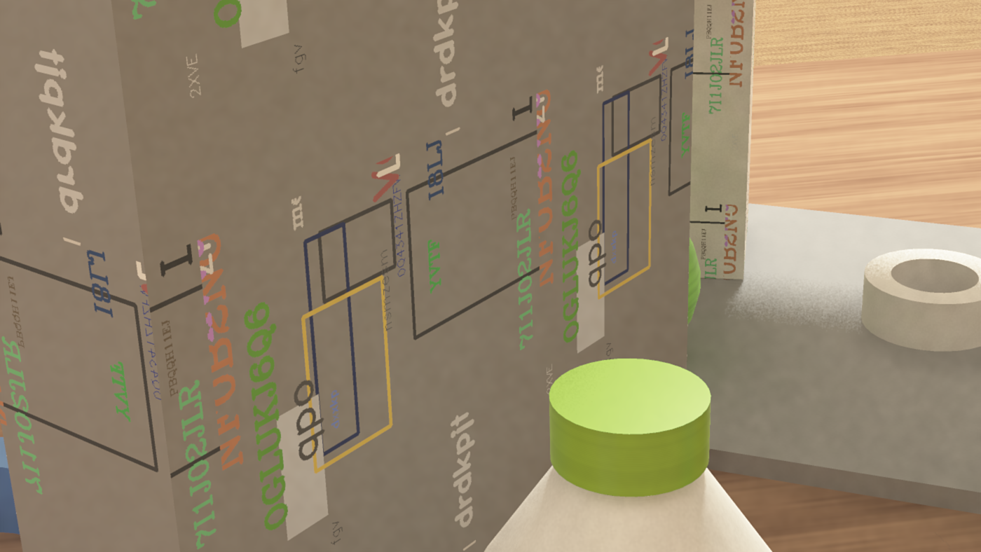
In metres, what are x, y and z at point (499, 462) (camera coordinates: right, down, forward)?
(0.002, 0.048, 0.421)

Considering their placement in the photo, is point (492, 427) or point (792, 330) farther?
point (792, 330)

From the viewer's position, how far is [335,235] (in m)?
0.35

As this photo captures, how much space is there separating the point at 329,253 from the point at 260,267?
21 mm

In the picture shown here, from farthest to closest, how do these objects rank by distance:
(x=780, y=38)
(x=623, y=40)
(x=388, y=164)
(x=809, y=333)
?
(x=780, y=38) > (x=809, y=333) > (x=623, y=40) > (x=388, y=164)

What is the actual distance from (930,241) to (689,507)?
0.42 m

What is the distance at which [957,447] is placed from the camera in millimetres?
531

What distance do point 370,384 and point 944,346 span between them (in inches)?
11.63

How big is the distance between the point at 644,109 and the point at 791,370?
0.18m

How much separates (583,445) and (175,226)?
0.289 ft

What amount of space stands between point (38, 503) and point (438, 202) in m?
0.11

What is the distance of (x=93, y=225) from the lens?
0.31 m

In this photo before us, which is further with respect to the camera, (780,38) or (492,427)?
(780,38)

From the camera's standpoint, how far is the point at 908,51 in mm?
4175

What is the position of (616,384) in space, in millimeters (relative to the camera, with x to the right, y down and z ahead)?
(24, 20, 308)

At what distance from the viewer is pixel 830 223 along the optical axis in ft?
2.33

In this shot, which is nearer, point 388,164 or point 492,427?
point 388,164

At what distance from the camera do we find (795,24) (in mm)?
4442

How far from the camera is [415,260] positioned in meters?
0.37

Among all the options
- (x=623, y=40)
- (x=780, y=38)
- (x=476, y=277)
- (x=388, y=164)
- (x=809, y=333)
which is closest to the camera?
(x=388, y=164)

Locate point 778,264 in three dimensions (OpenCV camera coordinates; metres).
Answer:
(0.119, -0.005, 0.672)

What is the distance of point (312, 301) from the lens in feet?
1.14

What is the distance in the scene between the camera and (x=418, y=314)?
1.243 feet
